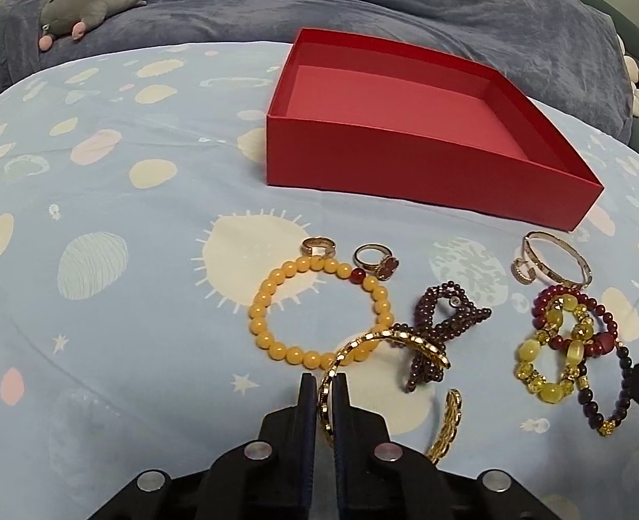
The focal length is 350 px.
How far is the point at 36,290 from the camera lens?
147mm

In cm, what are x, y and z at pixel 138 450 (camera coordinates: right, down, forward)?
(-7.3, 7.3, 10.9)

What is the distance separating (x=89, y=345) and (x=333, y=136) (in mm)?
164

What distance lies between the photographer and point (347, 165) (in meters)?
0.199

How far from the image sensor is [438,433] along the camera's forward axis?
0.421ft

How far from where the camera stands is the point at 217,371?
0.137 metres

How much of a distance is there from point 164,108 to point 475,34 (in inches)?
44.50

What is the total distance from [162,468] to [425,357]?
11.9 centimetres

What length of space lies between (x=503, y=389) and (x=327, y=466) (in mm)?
92

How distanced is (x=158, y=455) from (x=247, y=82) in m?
0.337

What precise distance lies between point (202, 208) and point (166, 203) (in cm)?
2.5

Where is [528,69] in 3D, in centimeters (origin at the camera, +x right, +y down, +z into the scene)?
(62.4, -59.7, 80.6)

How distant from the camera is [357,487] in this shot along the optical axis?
0.064m

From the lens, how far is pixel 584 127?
17.37 inches

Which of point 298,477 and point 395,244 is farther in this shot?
point 395,244

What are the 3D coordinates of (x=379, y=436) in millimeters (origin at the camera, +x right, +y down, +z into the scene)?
(16, 46, 83)

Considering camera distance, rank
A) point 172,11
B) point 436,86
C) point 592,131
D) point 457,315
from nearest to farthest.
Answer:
point 457,315 → point 436,86 → point 592,131 → point 172,11

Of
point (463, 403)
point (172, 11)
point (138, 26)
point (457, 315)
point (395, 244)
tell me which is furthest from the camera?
point (172, 11)

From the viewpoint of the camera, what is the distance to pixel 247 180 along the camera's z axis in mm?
217

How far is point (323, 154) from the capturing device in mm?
193

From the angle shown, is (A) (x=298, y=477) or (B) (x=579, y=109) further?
(B) (x=579, y=109)

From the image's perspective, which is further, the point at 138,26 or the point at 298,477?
the point at 138,26

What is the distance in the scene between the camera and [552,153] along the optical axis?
25.5 centimetres
